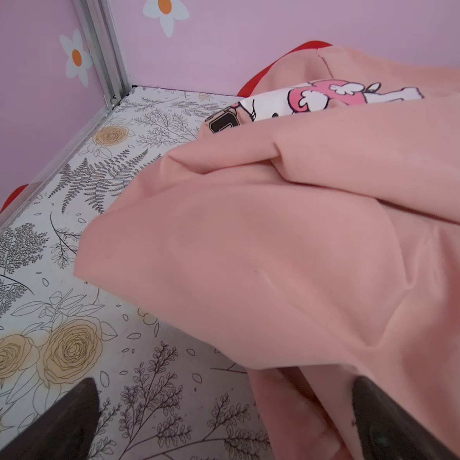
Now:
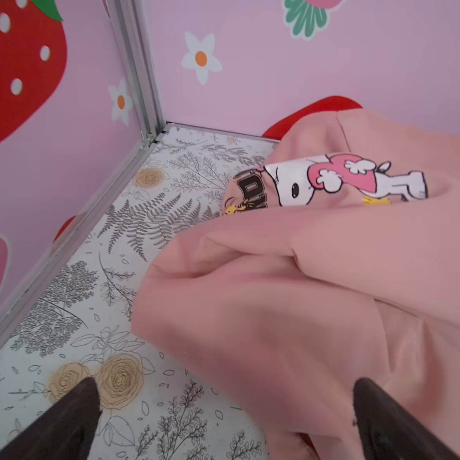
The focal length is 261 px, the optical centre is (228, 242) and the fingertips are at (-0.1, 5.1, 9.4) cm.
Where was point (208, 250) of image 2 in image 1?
[172, 175]
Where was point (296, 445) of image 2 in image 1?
[291, 398]
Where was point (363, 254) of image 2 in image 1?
[362, 148]
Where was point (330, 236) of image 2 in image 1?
[319, 130]
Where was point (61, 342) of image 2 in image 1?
out of view
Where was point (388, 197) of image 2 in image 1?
[383, 102]
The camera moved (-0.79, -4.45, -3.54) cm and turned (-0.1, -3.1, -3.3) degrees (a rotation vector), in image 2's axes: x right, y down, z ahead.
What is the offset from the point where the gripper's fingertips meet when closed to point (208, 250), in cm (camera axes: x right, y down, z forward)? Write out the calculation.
Match in image 1: (172, 175)
Lens distortion: small
Without the rotation = (172, 175) rotated by (0.1, 3.1, 3.3) degrees = (190, 172)
Shift in y = 172 − 250 = -78 px
Pixels from centre = 172 − 242 = -70 px
Depth = (focal length × move down − pixels from centre × move ahead) / shift = (261 × (-4.45) − (-70) × (-3.54)) / (-78) = (-1161.45 − 247.8) / (-78) = -1409.25 / (-78) = 18.1 cm
Right of the camera = (x − centre x) × depth / focal length = (208 − 228) × 18.1 / 261 = -1.4 cm
Down from the camera = (y − centre y) × depth / focal length = (250 − 242) × 18.1 / 261 = 0.6 cm
Offset = (right, down, depth) − fingertips = (-1.4, 0.6, 18.1) − (-0.1, 5.1, 9.4) = (-1.3, -4.5, 8.7) cm
Would the fingertips close on that exact spot? no
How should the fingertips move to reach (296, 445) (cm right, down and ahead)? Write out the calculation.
Match in image 1: (291, 398)
Lens distortion: small, but non-square pixels can throw off triangulation
Estimated depth ≈ 16.6 cm
Right of the camera ≈ 4.4 cm
Down from the camera ≈ 12.1 cm
Offset = (right, down, depth) − fingertips = (4.4, 12.1, 16.6) − (-0.1, 5.1, 9.4) = (4.5, 7.0, 7.2) cm
Would the fingertips close on that exact spot? no
